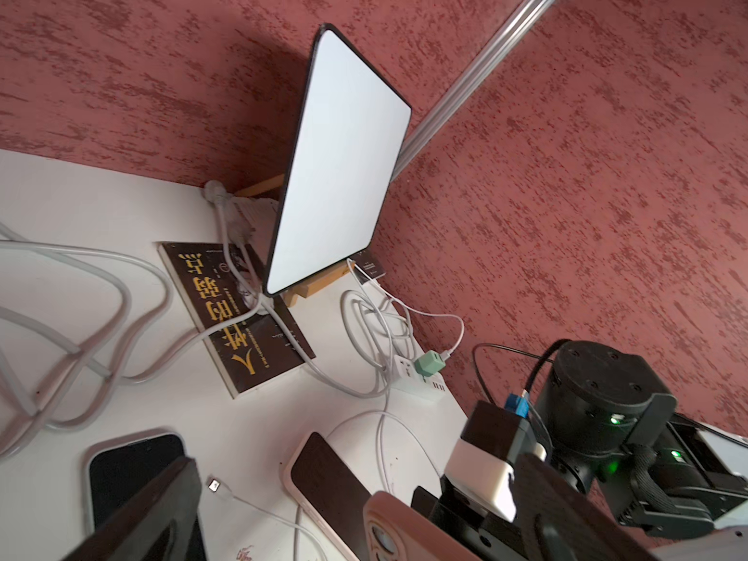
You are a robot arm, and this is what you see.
**Question:** Specify the displacement of the fingertips to the dark phone at 325,479, resolved along the gripper's left-right, up-down and forward-back axes. (in inches) Number only. Count left and down and forward as positive.
**Answer:** 1.4, 10.6, 7.0

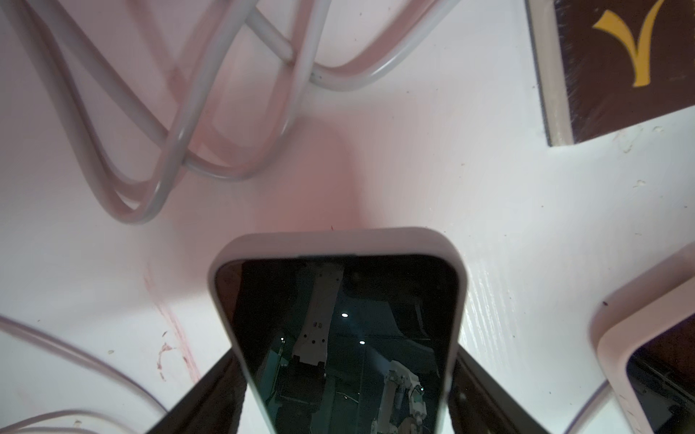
**Question:** Specify the displacement of the fingertips to the book at 614,50, resolved along the gripper's left-right, up-down and forward-back axes. (in inches) Number only. Count left and down and forward as positive.
**Answer:** -4.2, -3.9, 2.0

